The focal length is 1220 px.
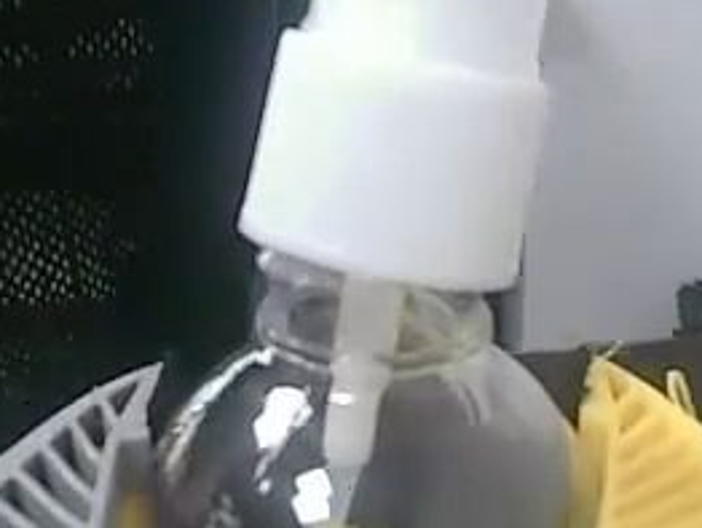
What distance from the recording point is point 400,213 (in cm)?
9.7

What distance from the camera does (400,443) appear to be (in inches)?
3.98

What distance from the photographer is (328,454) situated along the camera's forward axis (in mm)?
102

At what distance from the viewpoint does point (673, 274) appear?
5.271 ft

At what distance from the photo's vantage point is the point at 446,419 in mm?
102

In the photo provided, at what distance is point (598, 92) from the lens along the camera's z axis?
1549 millimetres

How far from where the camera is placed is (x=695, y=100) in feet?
5.023

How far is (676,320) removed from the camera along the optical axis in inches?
64.07

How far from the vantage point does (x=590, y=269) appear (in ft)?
5.326
